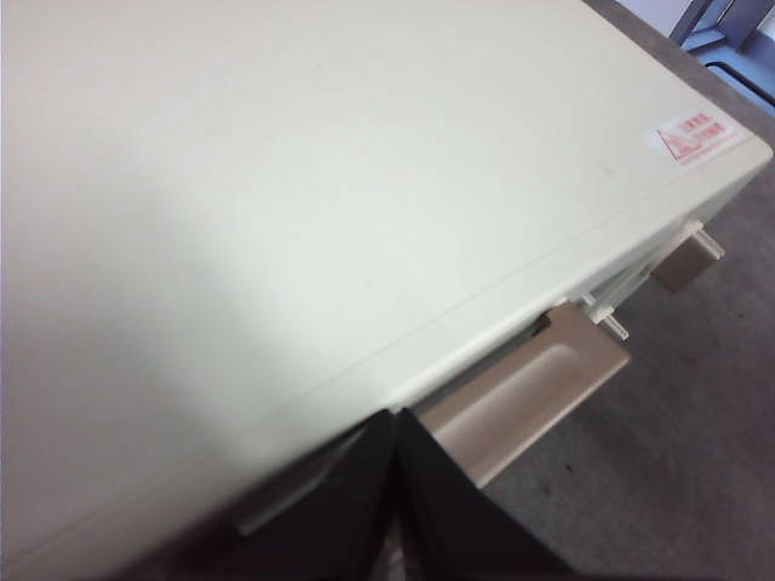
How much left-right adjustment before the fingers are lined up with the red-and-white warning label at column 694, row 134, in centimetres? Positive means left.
-11.3

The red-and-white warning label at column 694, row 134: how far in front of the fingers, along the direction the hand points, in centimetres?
11.4

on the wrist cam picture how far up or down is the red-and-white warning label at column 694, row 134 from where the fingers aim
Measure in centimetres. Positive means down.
-5.3

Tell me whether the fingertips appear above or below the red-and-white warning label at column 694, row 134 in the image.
below

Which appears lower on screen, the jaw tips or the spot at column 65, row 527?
the spot at column 65, row 527

